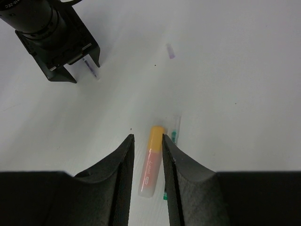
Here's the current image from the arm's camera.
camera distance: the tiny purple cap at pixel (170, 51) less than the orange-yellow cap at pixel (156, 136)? No
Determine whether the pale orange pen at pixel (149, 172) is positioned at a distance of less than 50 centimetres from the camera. Yes
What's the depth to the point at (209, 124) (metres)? About 0.32 metres from the camera.
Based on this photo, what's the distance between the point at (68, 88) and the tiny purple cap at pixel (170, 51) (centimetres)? I'd say 23 centimetres.
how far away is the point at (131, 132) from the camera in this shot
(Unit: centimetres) Looks like 34 centimetres.
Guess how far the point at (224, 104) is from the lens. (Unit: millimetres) The point at (224, 104) sits about 329 millimetres away.
